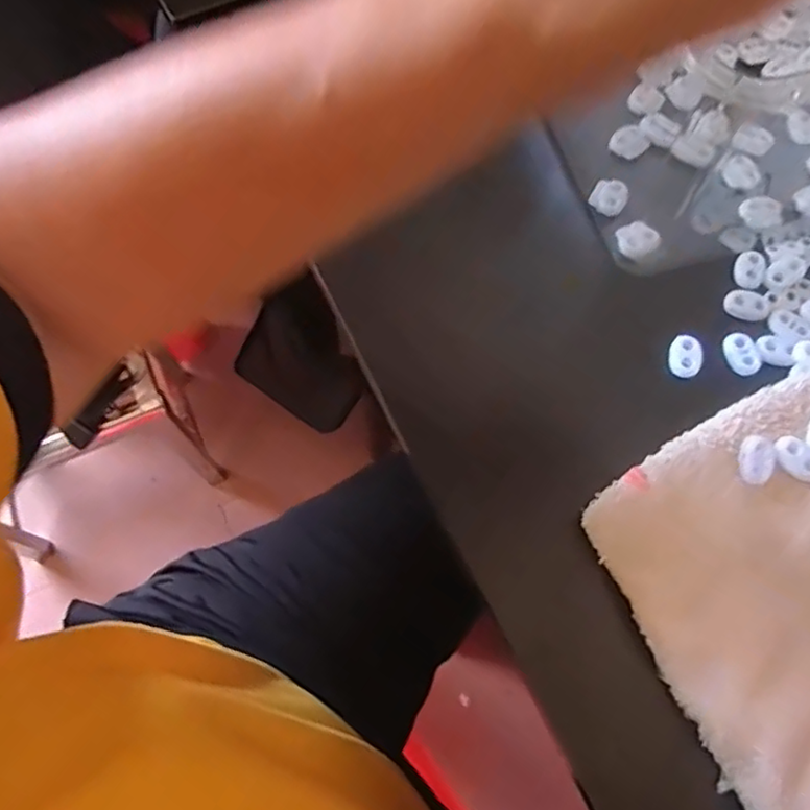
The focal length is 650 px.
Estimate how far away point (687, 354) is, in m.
0.327
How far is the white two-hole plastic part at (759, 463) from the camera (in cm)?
29.5
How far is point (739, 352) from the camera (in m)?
0.329
